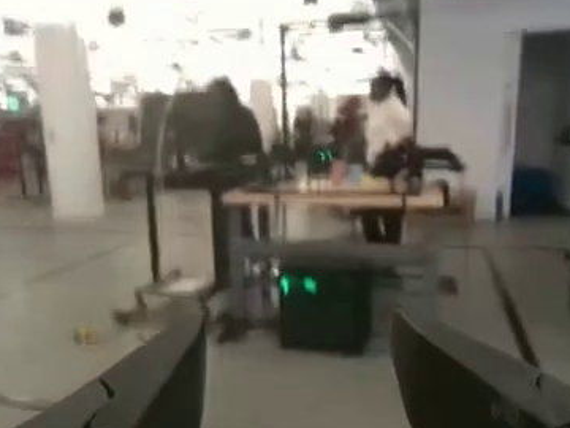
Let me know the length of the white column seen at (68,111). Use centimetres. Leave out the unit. 207.1
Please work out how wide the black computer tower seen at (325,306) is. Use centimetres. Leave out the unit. 49.9
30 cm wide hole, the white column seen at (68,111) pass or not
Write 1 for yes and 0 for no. 0
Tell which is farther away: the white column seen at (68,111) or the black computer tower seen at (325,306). white column
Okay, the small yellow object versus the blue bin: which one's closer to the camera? small yellow object
